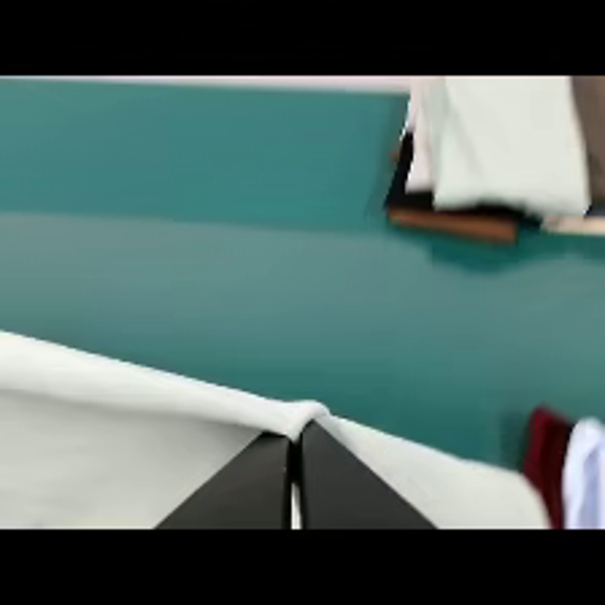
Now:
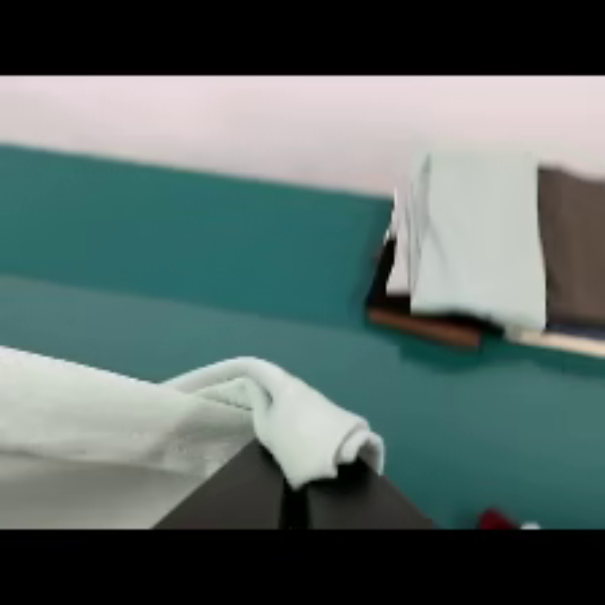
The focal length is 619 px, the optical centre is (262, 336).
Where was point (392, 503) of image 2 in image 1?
on the gripper
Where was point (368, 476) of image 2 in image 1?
on the gripper
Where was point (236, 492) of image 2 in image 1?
on the gripper
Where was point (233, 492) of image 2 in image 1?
on the gripper
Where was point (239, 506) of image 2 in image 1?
on the gripper
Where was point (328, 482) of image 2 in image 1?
on the gripper
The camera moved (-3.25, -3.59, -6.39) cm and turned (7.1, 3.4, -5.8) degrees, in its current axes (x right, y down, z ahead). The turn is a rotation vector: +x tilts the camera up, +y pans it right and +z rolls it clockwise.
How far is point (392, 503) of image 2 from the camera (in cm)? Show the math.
Match in image 1: it moves with the camera, so can't triangulate
Estimated depth ≈ 11.2 cm
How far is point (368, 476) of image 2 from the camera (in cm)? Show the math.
Match in image 1: it moves with the camera, so can't triangulate
Estimated depth ≈ 12.4 cm
